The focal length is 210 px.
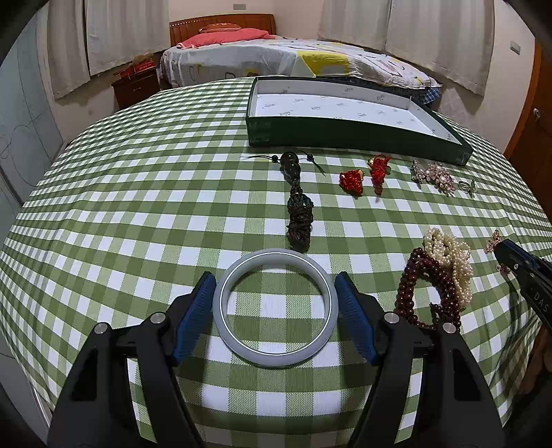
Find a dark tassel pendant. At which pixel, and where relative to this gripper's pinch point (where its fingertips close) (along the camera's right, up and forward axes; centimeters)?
[298,206], offset (1.7, 4.6, 2.4)

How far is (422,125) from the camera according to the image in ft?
0.993

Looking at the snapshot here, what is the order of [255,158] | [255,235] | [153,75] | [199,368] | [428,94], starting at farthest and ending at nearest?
1. [153,75]
2. [428,94]
3. [255,158]
4. [255,235]
5. [199,368]

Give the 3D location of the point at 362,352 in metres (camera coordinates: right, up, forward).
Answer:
(0.034, -0.051, 0.067)

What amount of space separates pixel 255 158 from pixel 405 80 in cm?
117.6

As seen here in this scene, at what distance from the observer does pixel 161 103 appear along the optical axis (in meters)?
0.356

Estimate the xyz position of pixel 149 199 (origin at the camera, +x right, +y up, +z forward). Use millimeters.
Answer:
(-115, 21, 169)

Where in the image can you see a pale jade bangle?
(275, 355)

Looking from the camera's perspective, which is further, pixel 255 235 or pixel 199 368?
pixel 255 235

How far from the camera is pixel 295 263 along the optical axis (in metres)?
0.127

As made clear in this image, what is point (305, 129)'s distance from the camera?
0.200 metres

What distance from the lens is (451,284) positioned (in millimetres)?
107

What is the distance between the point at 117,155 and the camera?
0.223 m

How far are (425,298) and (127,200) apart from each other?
26.1 centimetres

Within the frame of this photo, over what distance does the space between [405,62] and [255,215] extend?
1.879 meters

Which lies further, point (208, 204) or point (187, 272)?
point (208, 204)

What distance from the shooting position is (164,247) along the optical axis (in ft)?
0.453

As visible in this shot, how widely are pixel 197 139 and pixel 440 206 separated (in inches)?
11.20

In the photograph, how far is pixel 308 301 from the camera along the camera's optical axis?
0.382 feet
